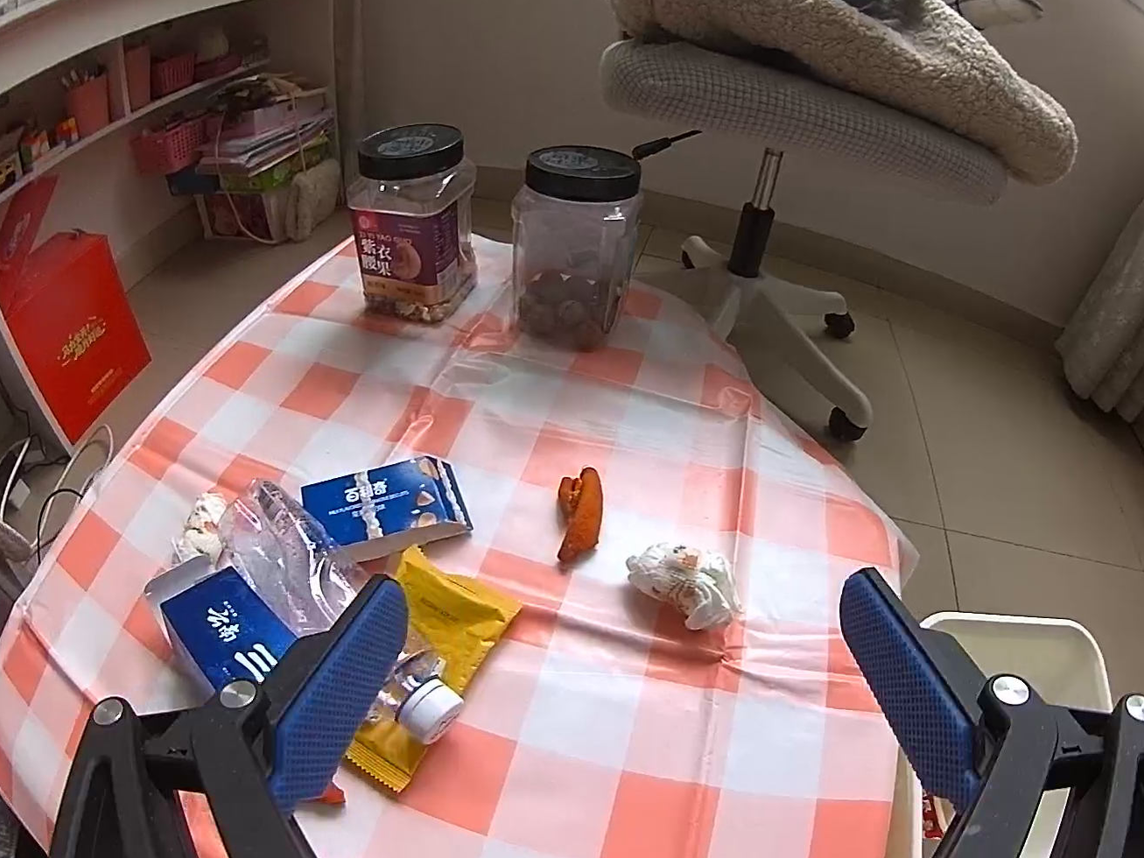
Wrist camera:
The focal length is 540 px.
- The crumpled white tissue length? Roughly is fine. Use a full sentence.
- The longest measurement of the crumpled white tissue is around 7cm.
- Confirm or deny: the crumpled white tissue is wider than 5cm. Reply YES or NO.
- NO
- nearer the camera? the checked tablecloth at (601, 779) or the crumpled white tissue
Use a full sentence.
- Between the checked tablecloth and the crumpled white tissue, the lens is nearest to the checked tablecloth.
- closest to cam between the yellow wrapper and the orange peel? Use a full sentence.
- The yellow wrapper and the orange peel differ in depth, and the closer of them is the yellow wrapper.
